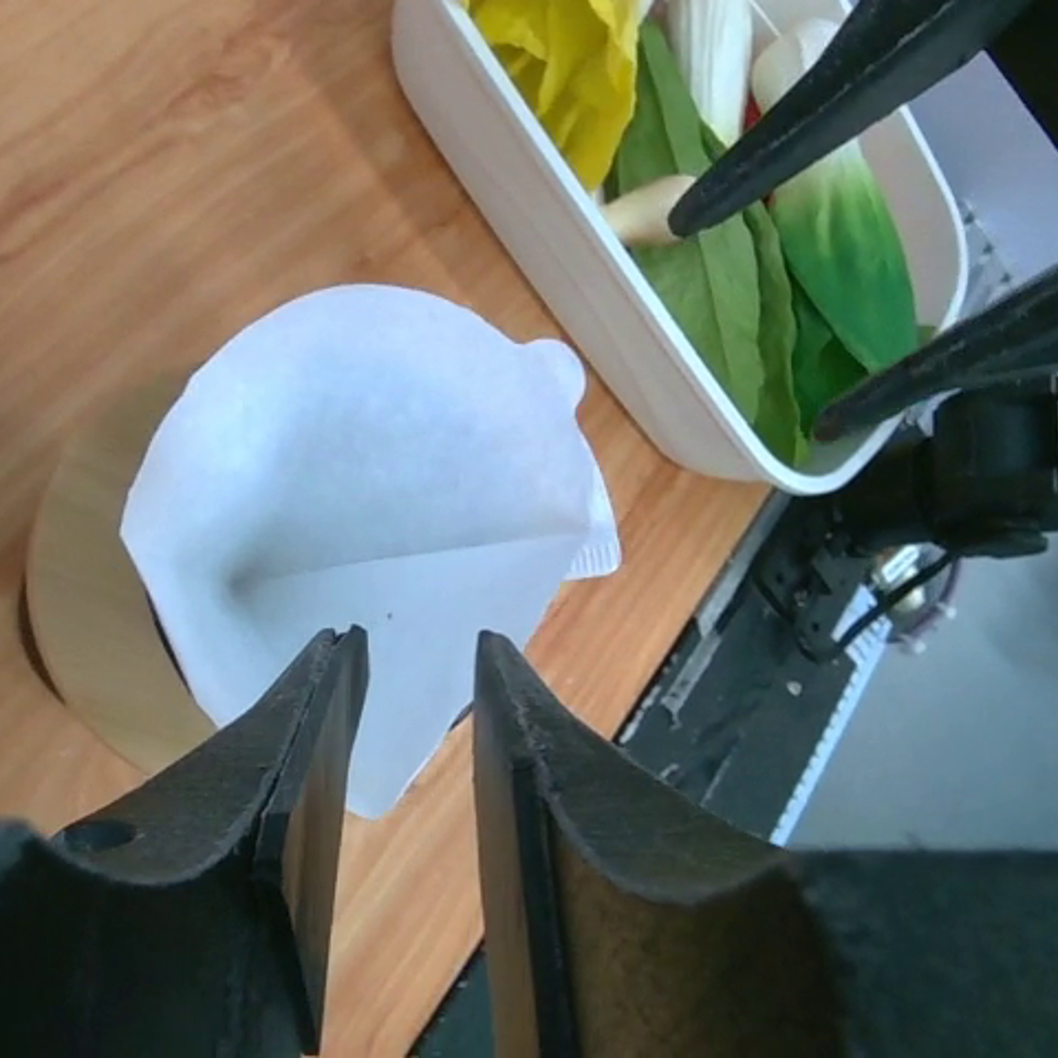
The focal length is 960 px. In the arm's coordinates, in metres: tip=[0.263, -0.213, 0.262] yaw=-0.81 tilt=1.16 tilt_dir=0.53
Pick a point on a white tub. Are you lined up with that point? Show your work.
White tub: pixel (514, 175)
Where the gripper would land if lowered vertically: (102, 700)
Error right in the image: about 0.156 m
Error up in the image: about 0.244 m
Image right, in the arm's axes = (cos(yaw), sin(yaw)) = (cos(-0.81), sin(-0.81)) = (0.689, -0.724)
Image up, in the arm's axes = (-sin(yaw), cos(yaw)) = (0.724, 0.689)
Move = error right * image right + error up * image up = 0.156 * (0.689, -0.724) + 0.244 * (0.724, 0.689) = (0.284, 0.055) m
Target = tip + move = (0.263, -0.213) + (0.284, 0.055) = (0.547, -0.158) m
Length of the move = sqrt(0.284^2 + 0.055^2) = 0.289 m
Lined up (within 0.02 m)? 0.289 >= 0.02, so no
